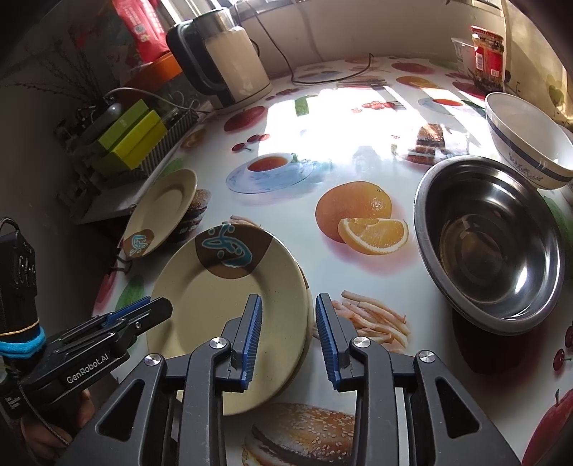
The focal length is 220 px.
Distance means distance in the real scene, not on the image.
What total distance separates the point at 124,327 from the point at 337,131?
0.948 feet

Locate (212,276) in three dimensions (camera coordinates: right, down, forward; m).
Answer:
(-0.060, 0.027, 0.172)

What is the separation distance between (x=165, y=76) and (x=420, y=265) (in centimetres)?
65.7

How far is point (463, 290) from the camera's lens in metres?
0.112

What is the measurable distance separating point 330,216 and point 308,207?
0.076 ft

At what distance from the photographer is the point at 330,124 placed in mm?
252

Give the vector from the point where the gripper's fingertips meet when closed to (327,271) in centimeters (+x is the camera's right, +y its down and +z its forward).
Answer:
(2.8, -1.6, 2.9)

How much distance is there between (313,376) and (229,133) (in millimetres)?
365

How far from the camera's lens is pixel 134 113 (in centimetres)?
36.4

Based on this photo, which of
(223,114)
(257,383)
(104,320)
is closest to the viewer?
(257,383)

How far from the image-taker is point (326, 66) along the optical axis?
0.409m

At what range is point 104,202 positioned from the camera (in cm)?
49.6

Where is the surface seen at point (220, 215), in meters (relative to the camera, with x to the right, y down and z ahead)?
(-0.072, -0.030, 0.231)

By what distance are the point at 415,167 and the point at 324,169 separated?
93 millimetres

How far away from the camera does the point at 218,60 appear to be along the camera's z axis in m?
0.298

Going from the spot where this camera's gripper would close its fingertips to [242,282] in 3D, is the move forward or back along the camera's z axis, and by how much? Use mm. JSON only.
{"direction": "forward", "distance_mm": 29}

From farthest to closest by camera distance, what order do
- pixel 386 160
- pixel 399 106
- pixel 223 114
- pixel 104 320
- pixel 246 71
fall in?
pixel 223 114 > pixel 246 71 > pixel 399 106 > pixel 386 160 > pixel 104 320

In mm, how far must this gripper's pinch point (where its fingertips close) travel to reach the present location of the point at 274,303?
11

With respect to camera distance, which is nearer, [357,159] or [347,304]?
[347,304]

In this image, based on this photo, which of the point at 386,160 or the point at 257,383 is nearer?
the point at 257,383

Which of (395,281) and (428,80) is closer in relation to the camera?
(395,281)

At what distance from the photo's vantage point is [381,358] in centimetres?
6.5

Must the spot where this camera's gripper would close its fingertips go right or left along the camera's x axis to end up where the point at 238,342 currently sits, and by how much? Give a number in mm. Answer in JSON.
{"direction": "left", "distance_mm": 20}

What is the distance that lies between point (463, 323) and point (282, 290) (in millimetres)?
125

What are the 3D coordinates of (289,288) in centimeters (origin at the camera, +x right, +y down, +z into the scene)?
(0.2, 2.7, 13.0)

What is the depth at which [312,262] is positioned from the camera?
0.166m

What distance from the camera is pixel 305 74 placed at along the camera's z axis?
1.329 feet
